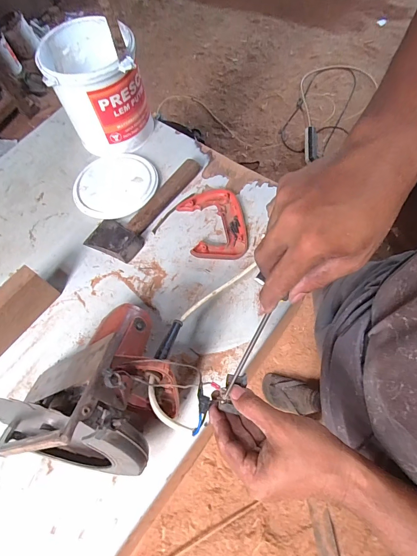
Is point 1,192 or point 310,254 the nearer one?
point 310,254

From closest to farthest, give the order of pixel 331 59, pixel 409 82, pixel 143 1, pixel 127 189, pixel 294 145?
pixel 409 82 < pixel 127 189 < pixel 294 145 < pixel 331 59 < pixel 143 1

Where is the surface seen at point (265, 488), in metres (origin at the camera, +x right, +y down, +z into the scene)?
(0.052, 0.192, 0.294)

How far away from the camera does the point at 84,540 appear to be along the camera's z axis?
1.459 ft

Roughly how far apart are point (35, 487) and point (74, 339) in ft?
0.72

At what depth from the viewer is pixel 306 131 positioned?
5.165 feet

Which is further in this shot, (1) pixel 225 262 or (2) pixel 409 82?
(1) pixel 225 262

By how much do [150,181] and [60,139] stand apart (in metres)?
0.27

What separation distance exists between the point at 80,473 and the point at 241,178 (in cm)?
60.7

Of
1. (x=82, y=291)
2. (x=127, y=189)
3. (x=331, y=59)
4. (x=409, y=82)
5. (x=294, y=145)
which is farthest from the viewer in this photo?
(x=331, y=59)

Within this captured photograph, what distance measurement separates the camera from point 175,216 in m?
0.67

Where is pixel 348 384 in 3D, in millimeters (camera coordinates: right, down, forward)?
(175, 134, 408)

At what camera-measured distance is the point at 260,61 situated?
6.123 ft

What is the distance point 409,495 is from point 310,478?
3.39 inches

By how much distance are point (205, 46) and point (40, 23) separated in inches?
38.19

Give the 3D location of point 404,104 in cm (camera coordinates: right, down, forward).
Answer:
(14.7, -13.0, 24.6)

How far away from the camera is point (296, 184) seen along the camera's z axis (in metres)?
0.27

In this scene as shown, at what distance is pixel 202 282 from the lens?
1.988 ft

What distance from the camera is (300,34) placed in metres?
1.93

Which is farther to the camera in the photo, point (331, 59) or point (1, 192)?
point (331, 59)

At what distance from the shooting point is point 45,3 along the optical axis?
189.2 cm

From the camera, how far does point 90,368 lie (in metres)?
0.37

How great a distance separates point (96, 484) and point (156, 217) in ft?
1.54
